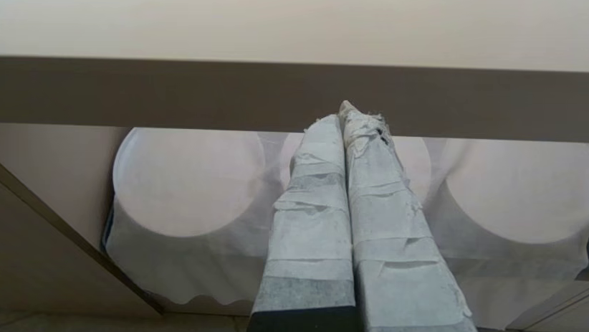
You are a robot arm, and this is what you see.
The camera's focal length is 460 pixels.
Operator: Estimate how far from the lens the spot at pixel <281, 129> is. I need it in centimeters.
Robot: The camera is 38.7 centimeters from the spot at pixel <281, 129>.
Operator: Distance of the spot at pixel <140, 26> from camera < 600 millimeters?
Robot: Yes.
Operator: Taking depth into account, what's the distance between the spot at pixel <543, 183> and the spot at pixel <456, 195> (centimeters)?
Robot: 13.8 centimeters
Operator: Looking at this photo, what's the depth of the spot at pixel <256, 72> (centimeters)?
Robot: 31.2 centimeters from the camera.
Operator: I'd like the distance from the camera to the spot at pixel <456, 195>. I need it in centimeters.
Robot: Its depth is about 70.0 centimeters.
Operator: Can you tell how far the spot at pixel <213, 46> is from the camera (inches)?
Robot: I'd say 12.2 inches.
